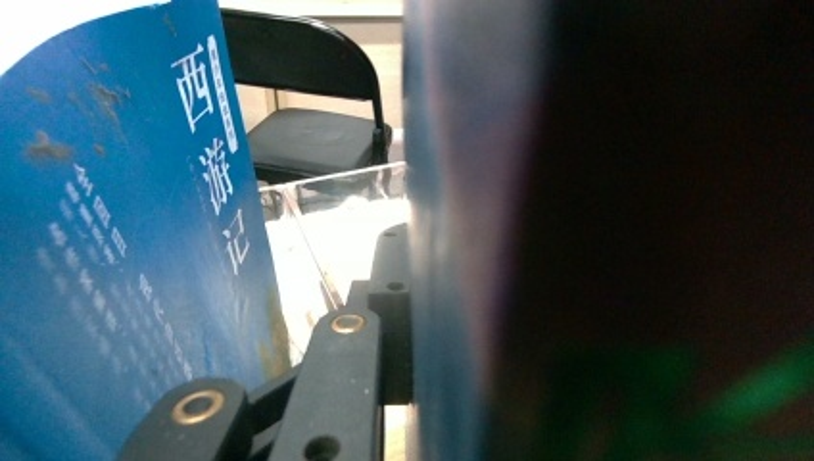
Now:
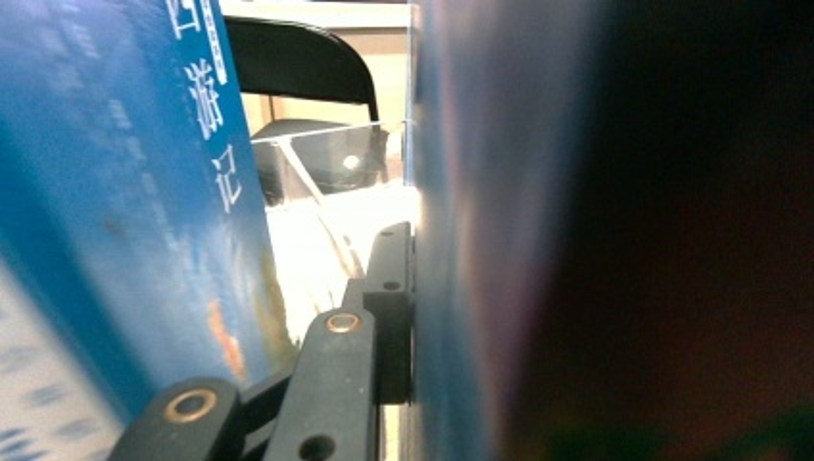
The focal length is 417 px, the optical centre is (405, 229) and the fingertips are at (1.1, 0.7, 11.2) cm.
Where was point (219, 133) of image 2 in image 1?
[229, 202]
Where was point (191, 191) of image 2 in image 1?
[202, 273]
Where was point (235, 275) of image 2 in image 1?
[241, 329]
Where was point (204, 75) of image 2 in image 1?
[216, 153]
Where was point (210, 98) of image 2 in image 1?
[221, 173]
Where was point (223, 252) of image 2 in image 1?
[232, 313]
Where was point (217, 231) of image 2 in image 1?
[227, 297]
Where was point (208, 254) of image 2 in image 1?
[218, 321]
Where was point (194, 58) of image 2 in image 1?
[208, 142]
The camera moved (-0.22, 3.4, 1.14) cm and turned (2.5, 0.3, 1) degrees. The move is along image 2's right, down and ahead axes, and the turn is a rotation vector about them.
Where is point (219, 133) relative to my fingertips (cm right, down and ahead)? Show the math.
Same point in image 1: (229, 202)
Lens distortion: small
Without the rotation = (229, 202) rotated by (-2.5, -0.3, -1) degrees = (226, 223)
Parallax in y = 223 - 133 = 90 px
Pixels from centre = 223 - 229 = -6 px
Depth = (focal length * move down - pixels from centre * move ahead) / parallax = (417 * 3.4 - (-6) * 1.14) / 90 = (1417.8 - (-6.84)) / 90 = 1424.64 / 90 = 15.8 cm
Right of the camera = (x - centre x) * depth / focal length = (219 - 405) * 15.8 / 417 = -7.0 cm
Down from the camera = (y - centre y) * depth / focal length = (133 - 229) * 15.8 / 417 = -3.6 cm
From the fingertips = (right, down, depth) - fingertips = (-7.0, -3.6, 15.8) - (1.1, 0.7, 11.2) = (-8.1, -4.3, 4.6) cm
Between the fingers? no
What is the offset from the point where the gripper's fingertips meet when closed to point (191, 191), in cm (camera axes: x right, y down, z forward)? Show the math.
Same point in image 1: (202, 273)
Lens distortion: small
Without the rotation = (202, 273) rotated by (-2.5, -0.3, -1) degrees = (199, 295)
Parallax in y = 295 - 191 = 104 px
Pixels from centre = 295 - 229 = 66 px
Depth = (focal length * move down - pixels from centre * move ahead) / parallax = (417 * 3.4 - 66 * 1.14) / 104 = (1417.8 - 75.24) / 104 = 1342.56 / 104 = 12.9 cm
Right of the camera = (x - centre x) * depth / focal length = (191 - 405) * 12.9 / 417 = -6.6 cm
Down from the camera = (y - centre y) * depth / focal length = (191 - 229) * 12.9 / 417 = -1.2 cm
From the fingertips = (right, down, depth) - fingertips = (-6.6, -1.2, 12.9) - (1.1, 0.7, 11.2) = (-7.7, -1.9, 1.7) cm
Between the fingers? no
